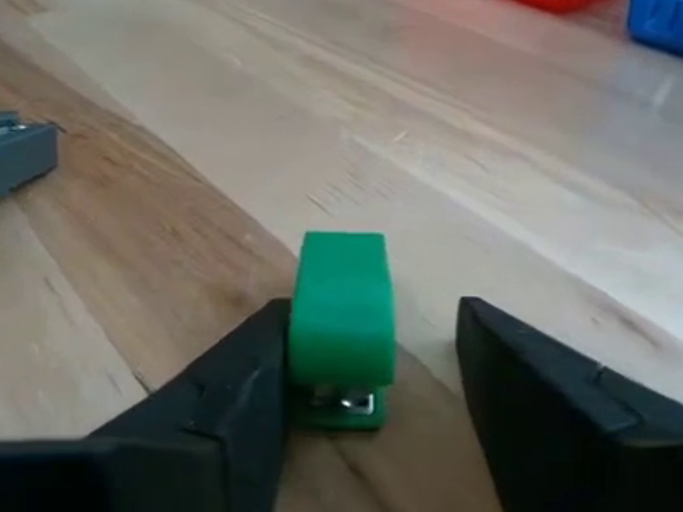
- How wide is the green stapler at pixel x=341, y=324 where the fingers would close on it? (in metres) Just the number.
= 0.017
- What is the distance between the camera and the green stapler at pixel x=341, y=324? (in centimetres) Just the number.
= 8.7
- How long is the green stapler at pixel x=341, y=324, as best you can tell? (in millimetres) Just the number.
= 36
